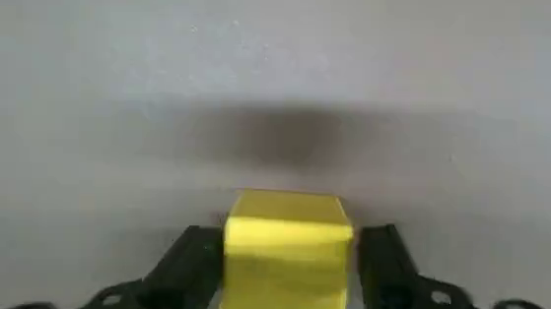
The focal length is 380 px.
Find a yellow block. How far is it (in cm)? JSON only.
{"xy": [288, 238], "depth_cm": 13.2}
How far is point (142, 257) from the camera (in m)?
0.186
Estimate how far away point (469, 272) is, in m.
0.204
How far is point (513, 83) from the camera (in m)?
0.201
